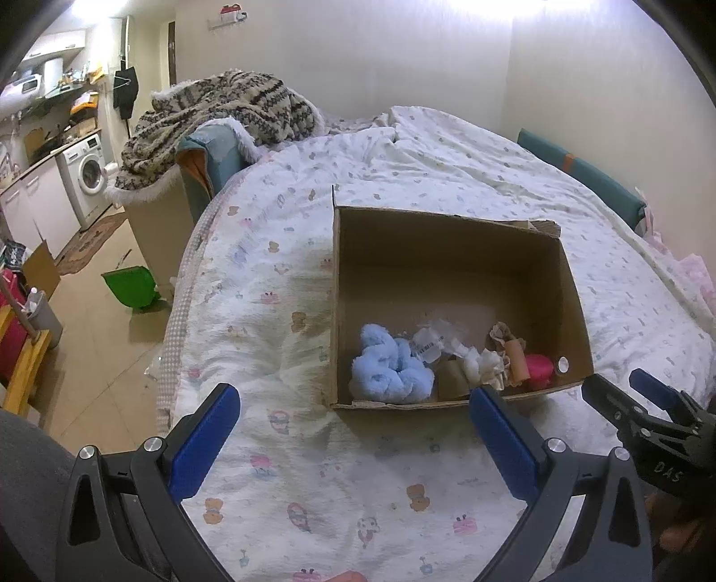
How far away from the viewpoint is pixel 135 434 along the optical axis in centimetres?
62.0

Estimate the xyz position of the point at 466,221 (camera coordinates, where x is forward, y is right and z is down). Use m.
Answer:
(0.266, 0.119, -0.087)

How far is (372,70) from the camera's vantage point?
1.182m

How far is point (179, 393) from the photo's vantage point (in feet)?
0.859

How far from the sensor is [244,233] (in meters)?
0.396

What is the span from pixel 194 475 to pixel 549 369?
14.07 inches

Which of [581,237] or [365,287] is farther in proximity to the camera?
[581,237]

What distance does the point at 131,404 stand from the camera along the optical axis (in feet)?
2.245

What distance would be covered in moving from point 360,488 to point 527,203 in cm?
90.0

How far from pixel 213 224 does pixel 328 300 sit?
0.250m

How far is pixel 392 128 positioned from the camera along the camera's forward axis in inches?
39.94

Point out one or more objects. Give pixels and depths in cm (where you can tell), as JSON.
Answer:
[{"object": "fluffy blue cloth", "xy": [387, 370], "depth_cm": 24.5}, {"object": "open cardboard box", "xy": [452, 233], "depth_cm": 28.4}, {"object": "patterned blanket", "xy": [224, 116], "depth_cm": 48.8}, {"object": "green bin", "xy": [130, 286], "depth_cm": 82.9}, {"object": "washing machine", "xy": [87, 177]}]

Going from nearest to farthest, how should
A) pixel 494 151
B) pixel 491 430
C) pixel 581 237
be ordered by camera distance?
pixel 491 430 < pixel 581 237 < pixel 494 151

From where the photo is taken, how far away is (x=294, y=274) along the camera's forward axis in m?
0.387

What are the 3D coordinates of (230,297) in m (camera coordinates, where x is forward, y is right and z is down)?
(0.334, -0.162, -0.009)

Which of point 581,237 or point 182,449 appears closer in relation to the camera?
point 182,449

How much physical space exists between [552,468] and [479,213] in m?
0.675

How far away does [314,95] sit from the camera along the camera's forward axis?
127.0 centimetres
